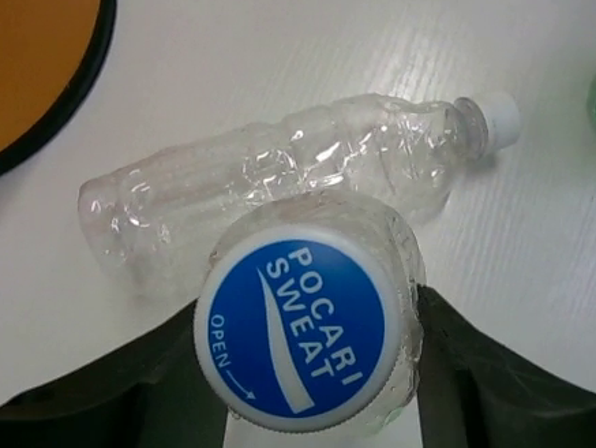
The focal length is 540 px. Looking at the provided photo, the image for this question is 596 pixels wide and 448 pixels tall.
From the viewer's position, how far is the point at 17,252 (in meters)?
0.300

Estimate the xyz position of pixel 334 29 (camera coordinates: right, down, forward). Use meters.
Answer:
(0.021, -0.111, 0.308)

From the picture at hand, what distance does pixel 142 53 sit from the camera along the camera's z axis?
314 mm

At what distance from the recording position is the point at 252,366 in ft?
0.284

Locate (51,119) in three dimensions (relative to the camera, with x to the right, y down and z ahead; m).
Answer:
(-0.134, -0.057, 0.304)

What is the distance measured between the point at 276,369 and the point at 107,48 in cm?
28.3

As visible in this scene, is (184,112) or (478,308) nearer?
(478,308)

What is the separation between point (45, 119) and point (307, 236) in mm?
262

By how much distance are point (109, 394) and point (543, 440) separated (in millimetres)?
59

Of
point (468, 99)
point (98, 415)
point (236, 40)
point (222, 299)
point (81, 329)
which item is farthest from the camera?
point (236, 40)

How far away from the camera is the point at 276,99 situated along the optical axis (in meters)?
0.303

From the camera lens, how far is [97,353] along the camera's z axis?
0.287 meters

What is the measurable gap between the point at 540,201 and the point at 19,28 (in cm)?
28.2

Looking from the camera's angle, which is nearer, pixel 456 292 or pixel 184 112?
pixel 456 292

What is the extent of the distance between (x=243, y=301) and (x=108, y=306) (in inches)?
8.84

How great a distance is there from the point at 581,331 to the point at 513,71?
14.8cm

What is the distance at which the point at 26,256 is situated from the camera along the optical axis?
299mm

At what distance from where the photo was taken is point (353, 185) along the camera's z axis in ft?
0.950

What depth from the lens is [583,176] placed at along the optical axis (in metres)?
0.282

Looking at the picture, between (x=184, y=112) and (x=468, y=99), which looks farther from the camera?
(x=184, y=112)

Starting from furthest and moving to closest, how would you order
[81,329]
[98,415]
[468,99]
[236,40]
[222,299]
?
[236,40], [81,329], [468,99], [222,299], [98,415]

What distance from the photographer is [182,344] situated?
0.103 m

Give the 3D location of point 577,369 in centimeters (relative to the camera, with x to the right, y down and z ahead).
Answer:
(14.6, 7.6, 26.5)
